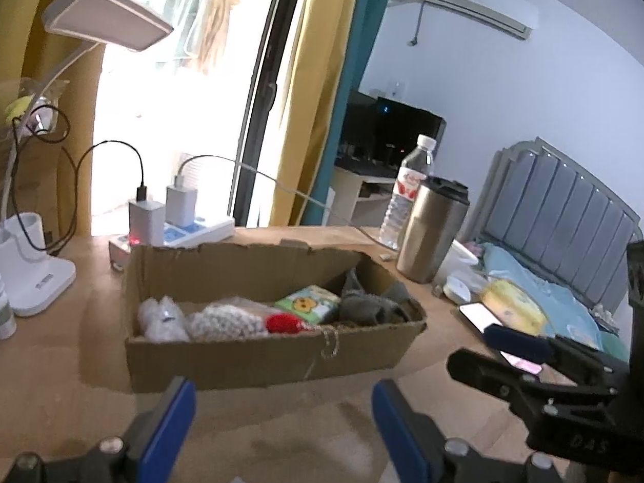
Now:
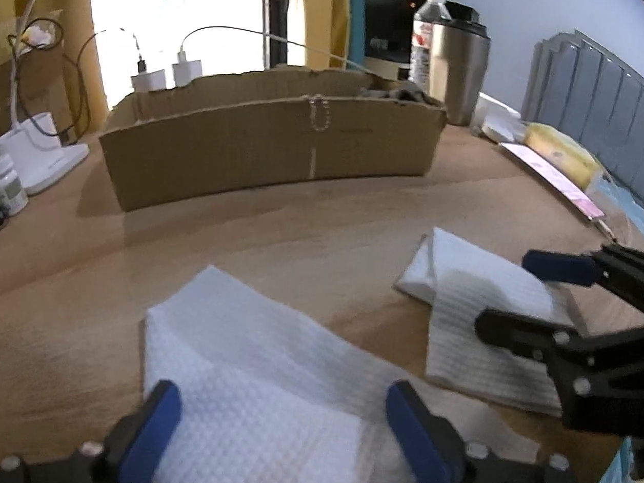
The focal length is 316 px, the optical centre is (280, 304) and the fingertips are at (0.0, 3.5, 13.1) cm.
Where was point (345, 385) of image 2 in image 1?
out of view
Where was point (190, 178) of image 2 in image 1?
[204, 380]
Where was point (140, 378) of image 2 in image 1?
out of view
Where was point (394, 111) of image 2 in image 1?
[387, 334]
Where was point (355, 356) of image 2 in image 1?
out of view
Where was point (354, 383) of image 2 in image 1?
out of view
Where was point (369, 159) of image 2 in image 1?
[355, 364]
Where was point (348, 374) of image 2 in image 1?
out of view
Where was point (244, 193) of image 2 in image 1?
[249, 391]
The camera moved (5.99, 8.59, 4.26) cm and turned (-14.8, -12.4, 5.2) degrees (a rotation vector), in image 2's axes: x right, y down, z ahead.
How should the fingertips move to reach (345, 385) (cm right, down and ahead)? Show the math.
In image 1: out of view, so can't triangulate
Estimated depth ≈ 12.3 cm
Right of the camera ≈ 2.6 cm
Down from the camera ≈ 3.3 cm
Offset = (right, down, depth) - fingertips = (2.6, 3.3, 12.3) - (0.0, 3.5, 13.1) = (2.6, -0.2, -0.8) cm
Would the fingertips close on that exact spot? maybe
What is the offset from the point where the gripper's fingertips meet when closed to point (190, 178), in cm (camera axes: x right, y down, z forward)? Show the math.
In image 1: (204, 380)
Lens distortion: too large to triangulate
Estimated depth ≈ 20.1 cm
Right of the camera ≈ -6.3 cm
Down from the camera ≈ -8.8 cm
Offset = (right, down, depth) - fingertips = (-6.3, -8.8, 20.1) - (0.0, 3.5, 13.1) = (-6.3, -12.3, 7.0) cm
Would the fingertips close on that exact spot? no
